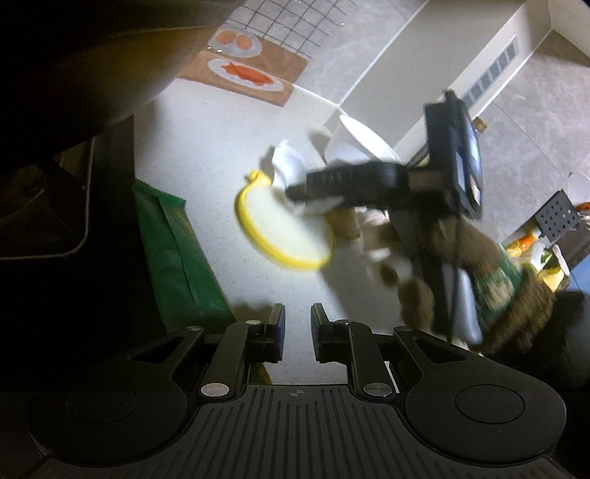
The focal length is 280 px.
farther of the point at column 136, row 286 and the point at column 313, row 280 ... the point at column 313, row 280
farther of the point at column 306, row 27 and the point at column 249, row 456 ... the point at column 306, row 27
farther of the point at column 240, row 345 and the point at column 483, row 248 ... the point at column 483, row 248
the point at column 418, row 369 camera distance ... 6.7 cm
